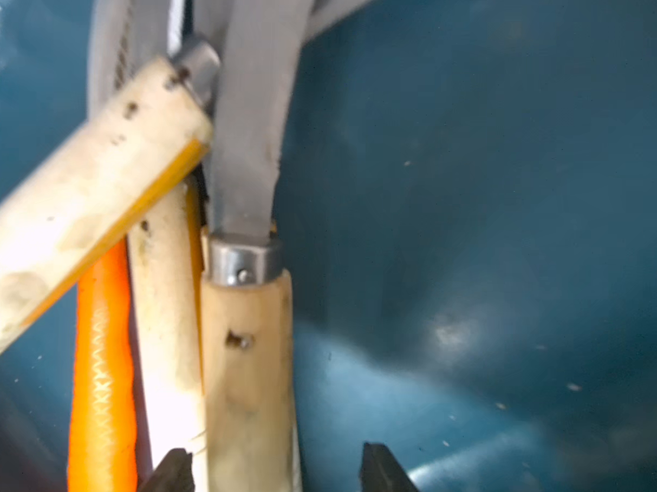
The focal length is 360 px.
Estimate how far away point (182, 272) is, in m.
0.102
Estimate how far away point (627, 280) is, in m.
0.089
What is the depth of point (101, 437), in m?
0.139
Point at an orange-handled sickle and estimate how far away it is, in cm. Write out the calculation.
Location: (103, 430)
Edges: (73, 401), (133, 401)
Span in the image = 133 - 73 = 60 px
Physical span ~ 2.2 cm
Depth = focal length * physical span / span in the image = 360 * 2.2 / 60 = 13.2 cm
